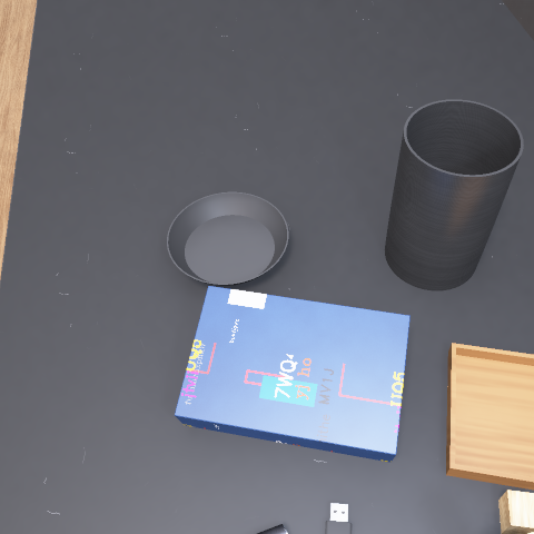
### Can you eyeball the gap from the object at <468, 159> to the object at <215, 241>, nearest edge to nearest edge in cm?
8.7

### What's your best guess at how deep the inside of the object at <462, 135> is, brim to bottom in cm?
13.2

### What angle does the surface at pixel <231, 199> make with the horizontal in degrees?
58

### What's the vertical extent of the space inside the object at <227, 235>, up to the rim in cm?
1.8

